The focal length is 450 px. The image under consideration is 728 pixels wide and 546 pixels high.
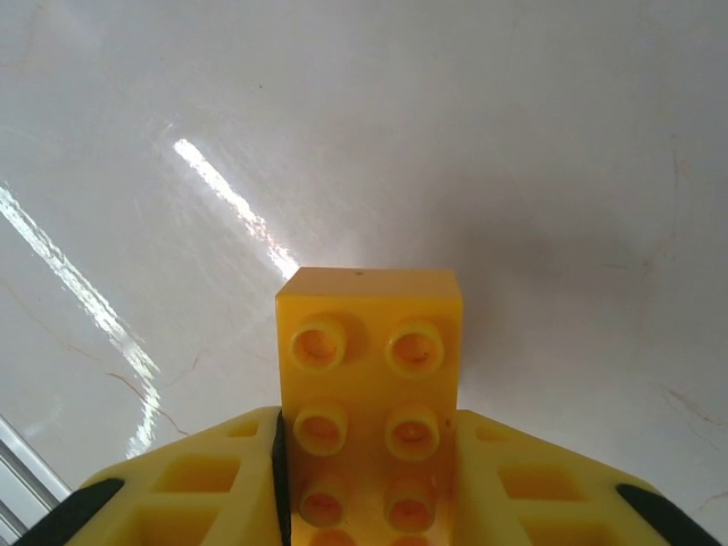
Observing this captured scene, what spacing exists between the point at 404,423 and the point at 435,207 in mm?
68

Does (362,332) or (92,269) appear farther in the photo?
(92,269)

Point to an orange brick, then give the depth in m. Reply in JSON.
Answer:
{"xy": [369, 374], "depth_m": 0.077}

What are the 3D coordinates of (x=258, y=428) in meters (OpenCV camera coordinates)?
(-0.019, 0.028, 0.082)

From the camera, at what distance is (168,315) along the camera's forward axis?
0.520ft

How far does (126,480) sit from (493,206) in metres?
0.105

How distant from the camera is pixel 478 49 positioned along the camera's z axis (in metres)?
0.115

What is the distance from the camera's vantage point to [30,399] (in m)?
0.186

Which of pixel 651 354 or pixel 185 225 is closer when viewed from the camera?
pixel 651 354

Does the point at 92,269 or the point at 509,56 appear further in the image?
the point at 92,269

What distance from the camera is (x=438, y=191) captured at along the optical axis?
0.415ft

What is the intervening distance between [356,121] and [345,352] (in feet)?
0.247

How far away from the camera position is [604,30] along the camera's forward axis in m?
0.108

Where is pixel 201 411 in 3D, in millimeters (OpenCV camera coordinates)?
(-60, 52, 166)

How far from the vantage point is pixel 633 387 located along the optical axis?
12.8 cm

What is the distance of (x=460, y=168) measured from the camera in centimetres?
12.4

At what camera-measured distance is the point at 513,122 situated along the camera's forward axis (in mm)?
117
